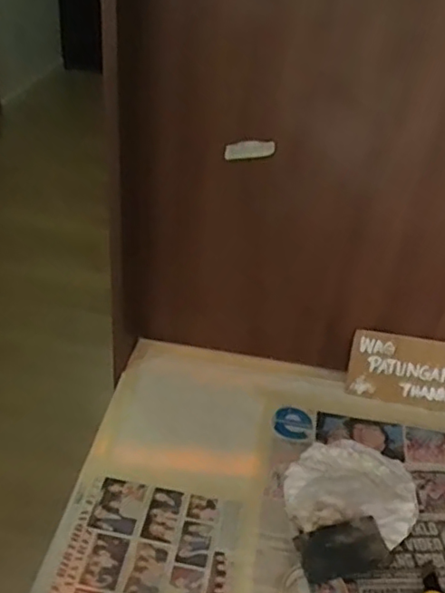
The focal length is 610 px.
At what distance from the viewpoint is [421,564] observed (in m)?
0.794

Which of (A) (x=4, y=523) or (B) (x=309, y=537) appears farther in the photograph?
(A) (x=4, y=523)

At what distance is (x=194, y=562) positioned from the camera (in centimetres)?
77.7

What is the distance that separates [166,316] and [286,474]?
1.148 feet

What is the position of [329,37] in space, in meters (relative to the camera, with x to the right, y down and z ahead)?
(0.143, -0.345, 0.822)

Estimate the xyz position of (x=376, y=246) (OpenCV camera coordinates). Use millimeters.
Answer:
(243, -79, 958)

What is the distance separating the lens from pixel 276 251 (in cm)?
99.1

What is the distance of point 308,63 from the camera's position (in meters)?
0.840

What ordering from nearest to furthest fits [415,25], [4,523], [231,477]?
[415,25], [231,477], [4,523]

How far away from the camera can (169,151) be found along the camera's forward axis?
919 mm

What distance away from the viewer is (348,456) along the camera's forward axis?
3.000 ft

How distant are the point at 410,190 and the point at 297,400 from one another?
379 millimetres

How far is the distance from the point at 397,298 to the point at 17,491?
4.382 feet

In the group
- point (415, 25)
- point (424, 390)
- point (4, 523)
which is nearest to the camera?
point (415, 25)

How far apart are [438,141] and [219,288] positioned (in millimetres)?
411

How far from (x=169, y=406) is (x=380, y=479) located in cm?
34.4

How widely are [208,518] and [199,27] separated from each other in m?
0.670

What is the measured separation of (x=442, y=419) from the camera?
1014 millimetres

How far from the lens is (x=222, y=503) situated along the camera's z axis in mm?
860

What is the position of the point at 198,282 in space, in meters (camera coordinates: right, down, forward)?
(-0.040, -0.024, 1.038)

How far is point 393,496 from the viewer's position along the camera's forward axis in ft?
2.810

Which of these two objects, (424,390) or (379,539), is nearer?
(379,539)

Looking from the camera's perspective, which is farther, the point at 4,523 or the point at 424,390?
the point at 4,523
